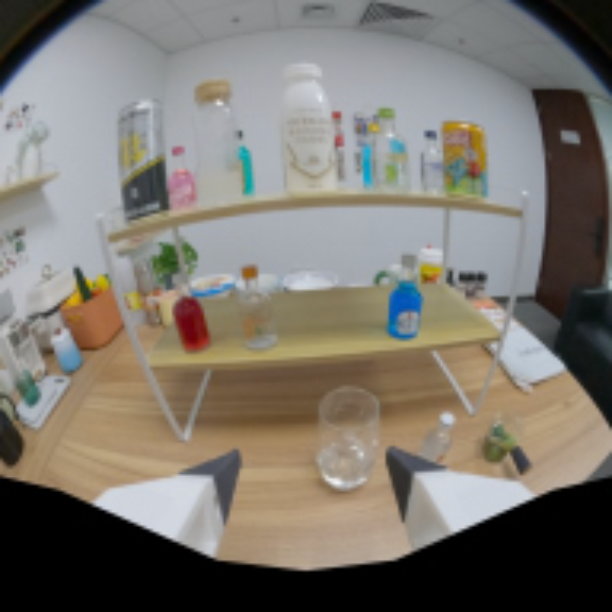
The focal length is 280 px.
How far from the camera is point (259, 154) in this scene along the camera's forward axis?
179.4 cm

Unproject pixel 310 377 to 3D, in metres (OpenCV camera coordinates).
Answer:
(0.009, 0.135, 0.514)

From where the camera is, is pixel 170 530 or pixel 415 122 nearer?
pixel 170 530

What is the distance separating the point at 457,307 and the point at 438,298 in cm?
4.1

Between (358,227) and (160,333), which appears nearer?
(160,333)

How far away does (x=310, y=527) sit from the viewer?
250 mm

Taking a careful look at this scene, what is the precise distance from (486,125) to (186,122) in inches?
98.29

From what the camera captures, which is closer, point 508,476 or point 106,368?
point 508,476

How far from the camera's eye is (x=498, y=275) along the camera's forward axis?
7.357ft

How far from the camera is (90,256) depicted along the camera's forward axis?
3.246 feet

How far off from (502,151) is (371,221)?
60.42 inches

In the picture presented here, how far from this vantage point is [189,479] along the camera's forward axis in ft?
0.266

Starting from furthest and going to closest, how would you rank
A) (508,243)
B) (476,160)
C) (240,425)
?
1. (508,243)
2. (240,425)
3. (476,160)

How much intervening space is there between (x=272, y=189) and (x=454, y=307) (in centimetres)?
180.9

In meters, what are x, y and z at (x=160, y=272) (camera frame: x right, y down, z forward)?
(-0.767, -0.186, 1.331)

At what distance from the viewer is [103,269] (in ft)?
3.604

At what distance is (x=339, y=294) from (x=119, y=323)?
69.4 centimetres

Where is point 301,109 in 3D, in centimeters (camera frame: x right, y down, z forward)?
(-0.4, -18.3, 21.2)

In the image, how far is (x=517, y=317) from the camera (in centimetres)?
204.4

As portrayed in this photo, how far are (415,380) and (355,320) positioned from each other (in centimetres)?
20.7

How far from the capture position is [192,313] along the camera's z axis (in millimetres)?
308

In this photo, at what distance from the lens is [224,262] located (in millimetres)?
2135

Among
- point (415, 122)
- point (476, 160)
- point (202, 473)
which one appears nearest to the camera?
point (202, 473)
